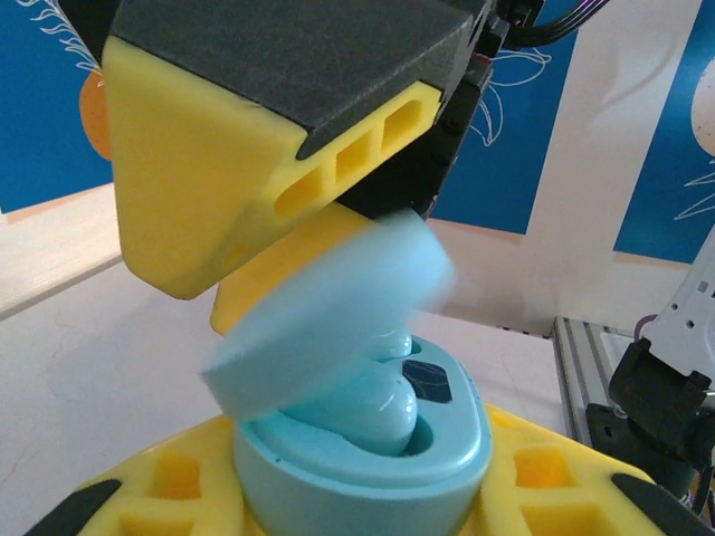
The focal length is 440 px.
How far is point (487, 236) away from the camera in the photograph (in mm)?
687

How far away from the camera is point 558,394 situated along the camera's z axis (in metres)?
0.531

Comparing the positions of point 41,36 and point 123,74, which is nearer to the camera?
point 123,74

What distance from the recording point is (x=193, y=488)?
0.070 meters

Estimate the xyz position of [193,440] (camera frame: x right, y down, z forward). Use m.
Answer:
(-0.028, 0.029, 0.074)

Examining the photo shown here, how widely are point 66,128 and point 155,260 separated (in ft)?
2.319

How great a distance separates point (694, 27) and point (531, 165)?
0.234 meters

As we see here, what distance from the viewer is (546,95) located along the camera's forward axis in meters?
0.589

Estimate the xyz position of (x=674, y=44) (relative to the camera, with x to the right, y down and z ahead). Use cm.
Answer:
(38.5, -27.2, 53.1)

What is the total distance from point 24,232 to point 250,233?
69.2 cm

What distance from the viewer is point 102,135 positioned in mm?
692

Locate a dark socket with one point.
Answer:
[425, 381]

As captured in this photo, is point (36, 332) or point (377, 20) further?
point (36, 332)

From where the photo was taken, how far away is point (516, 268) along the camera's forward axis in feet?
2.275

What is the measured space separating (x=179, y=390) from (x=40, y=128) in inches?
16.41

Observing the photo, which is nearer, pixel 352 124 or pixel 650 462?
pixel 352 124

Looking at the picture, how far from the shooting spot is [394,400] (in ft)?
0.208

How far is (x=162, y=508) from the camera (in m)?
0.059
